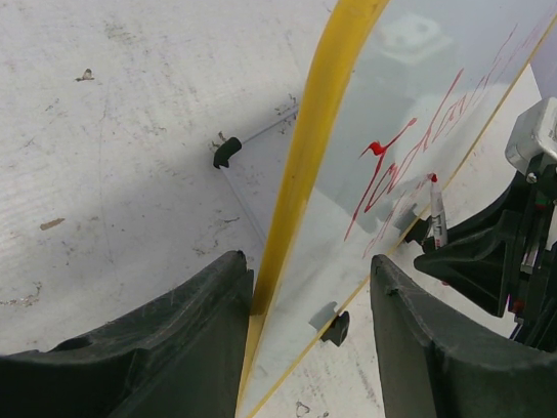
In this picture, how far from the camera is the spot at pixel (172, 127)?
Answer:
0.309 metres
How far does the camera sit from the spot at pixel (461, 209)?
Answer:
0.496 metres
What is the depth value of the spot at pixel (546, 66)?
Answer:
0.718 metres
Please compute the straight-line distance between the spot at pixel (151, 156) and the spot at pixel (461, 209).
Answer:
0.357 metres
